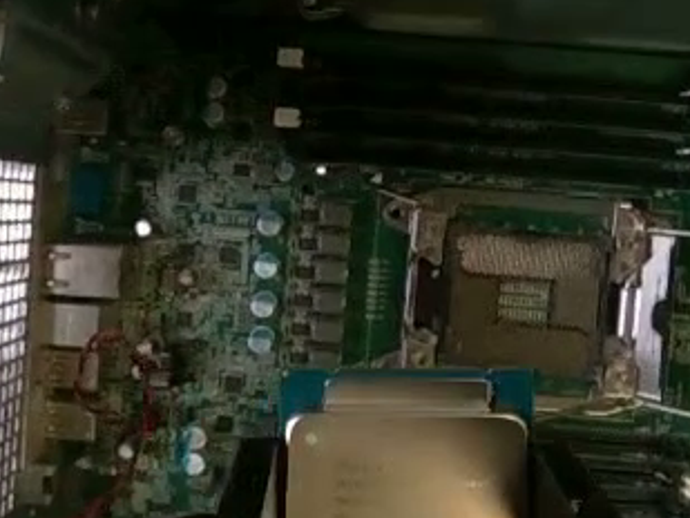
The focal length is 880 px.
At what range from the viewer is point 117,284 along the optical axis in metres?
0.29

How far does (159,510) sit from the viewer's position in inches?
12.79

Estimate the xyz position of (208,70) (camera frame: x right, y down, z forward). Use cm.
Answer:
(-5.0, -6.9, 31.8)

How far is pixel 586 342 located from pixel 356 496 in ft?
0.64

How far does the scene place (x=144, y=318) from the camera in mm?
323

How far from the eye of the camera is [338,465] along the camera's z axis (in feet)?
0.46

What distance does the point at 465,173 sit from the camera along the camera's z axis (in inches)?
12.44

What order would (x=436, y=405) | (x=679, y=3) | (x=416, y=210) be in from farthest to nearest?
(x=416, y=210) → (x=679, y=3) → (x=436, y=405)

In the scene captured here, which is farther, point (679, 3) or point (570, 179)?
point (570, 179)

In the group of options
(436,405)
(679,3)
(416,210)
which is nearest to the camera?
(436,405)

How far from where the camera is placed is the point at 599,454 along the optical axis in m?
0.32

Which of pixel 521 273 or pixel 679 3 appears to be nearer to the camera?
pixel 679 3

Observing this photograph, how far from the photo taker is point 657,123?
31.2 cm

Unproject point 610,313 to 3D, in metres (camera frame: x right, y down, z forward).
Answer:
(0.094, 0.019, 0.315)

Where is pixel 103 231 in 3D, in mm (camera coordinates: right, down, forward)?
(-88, -10, 320)

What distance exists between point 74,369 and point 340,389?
0.621 ft

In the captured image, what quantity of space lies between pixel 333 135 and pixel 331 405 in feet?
0.61

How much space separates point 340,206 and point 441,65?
63 millimetres

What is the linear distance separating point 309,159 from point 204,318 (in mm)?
69

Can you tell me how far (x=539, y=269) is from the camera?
0.31 metres

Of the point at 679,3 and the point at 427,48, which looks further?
the point at 427,48

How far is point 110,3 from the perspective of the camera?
0.794ft

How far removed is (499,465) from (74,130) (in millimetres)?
208
